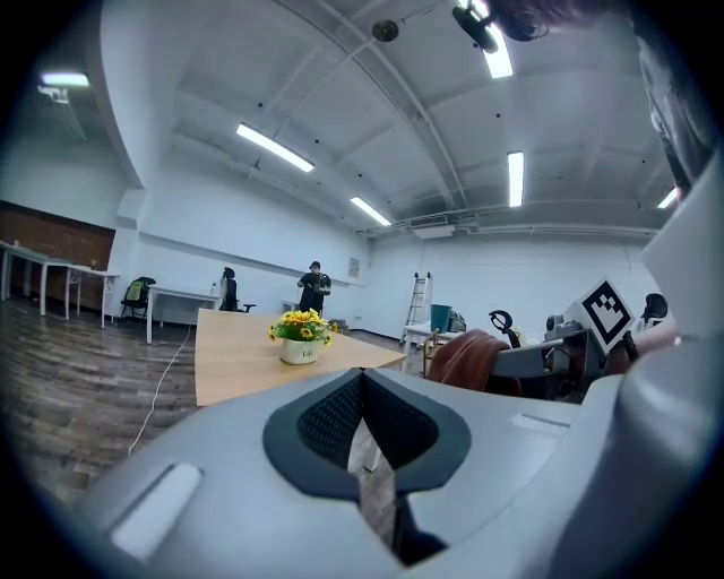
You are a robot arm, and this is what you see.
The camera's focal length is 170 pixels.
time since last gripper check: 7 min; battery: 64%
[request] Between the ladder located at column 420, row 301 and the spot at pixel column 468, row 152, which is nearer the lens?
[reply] the spot at pixel column 468, row 152
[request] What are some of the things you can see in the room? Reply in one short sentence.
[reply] I can see tables, yellow flowers in a pot, a ladder, office chairs, ceiling lights and a person in dark clothes.
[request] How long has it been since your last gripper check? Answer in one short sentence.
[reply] It has been 7 minutes since my last gripper check.
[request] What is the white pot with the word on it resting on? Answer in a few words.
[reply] On the light brown table.
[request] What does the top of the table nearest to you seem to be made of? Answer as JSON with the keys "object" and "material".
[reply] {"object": "table top", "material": "wood"}
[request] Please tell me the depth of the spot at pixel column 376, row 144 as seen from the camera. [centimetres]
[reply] 228 cm
